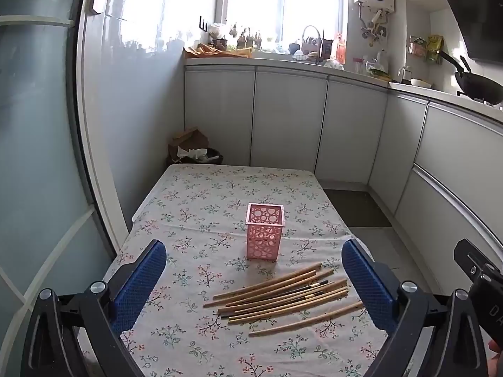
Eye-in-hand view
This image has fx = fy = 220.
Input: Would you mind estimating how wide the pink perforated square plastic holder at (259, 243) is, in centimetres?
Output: About 6.7 centimetres.
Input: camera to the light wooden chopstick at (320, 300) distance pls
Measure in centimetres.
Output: Estimated at 35.0 centimetres.
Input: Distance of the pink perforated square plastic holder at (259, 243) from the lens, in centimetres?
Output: Its depth is about 42.9 centimetres.
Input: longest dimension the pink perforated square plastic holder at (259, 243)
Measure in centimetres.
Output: Looks like 12.0 centimetres.
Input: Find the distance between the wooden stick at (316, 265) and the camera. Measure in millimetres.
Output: I'd estimate 431 millimetres.
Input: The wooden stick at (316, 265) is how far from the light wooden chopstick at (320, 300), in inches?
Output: ~3.6 inches
